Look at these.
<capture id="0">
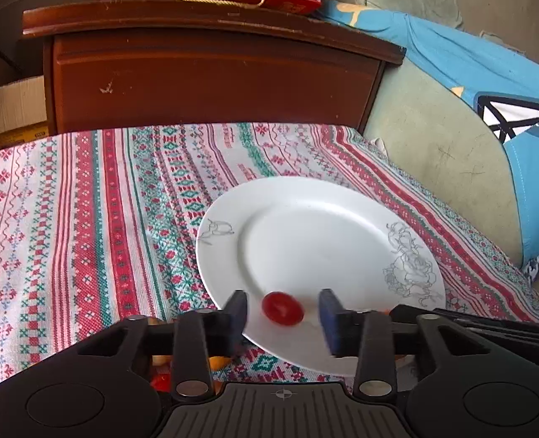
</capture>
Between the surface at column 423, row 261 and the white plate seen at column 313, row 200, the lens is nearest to the surface at column 423, row 261.
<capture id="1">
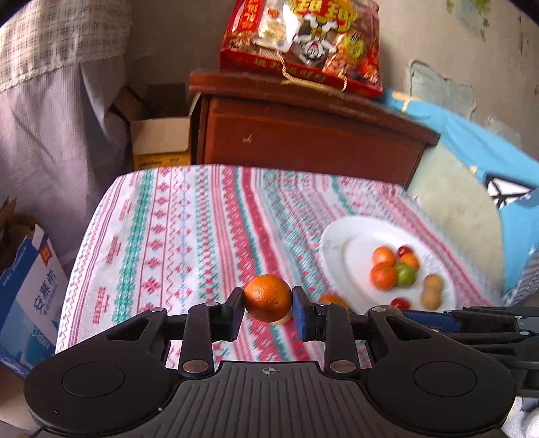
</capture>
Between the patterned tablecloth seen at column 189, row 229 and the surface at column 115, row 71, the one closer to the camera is the patterned tablecloth seen at column 189, row 229.
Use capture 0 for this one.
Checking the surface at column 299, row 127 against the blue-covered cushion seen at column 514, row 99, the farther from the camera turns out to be the surface at column 299, row 127.
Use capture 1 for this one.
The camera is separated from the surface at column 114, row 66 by 34.1 centimetres.
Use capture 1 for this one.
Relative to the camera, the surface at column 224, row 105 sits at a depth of 32.9 centimetres.
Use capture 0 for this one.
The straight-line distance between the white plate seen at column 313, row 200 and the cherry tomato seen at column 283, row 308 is 14.0 centimetres.
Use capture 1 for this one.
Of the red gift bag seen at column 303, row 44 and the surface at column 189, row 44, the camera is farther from the surface at column 189, row 44.
